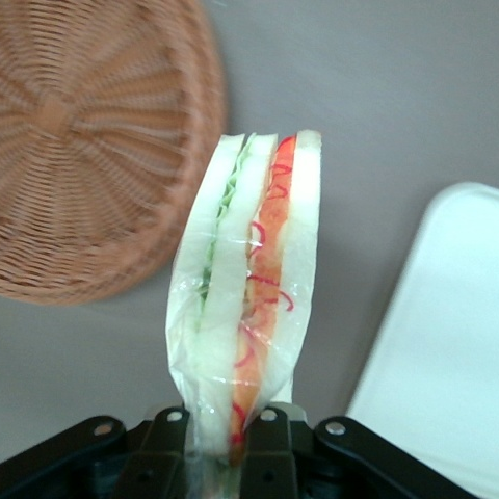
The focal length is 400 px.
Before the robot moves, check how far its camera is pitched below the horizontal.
76°
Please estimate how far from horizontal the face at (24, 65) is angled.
1°
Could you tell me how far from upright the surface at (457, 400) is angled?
90°
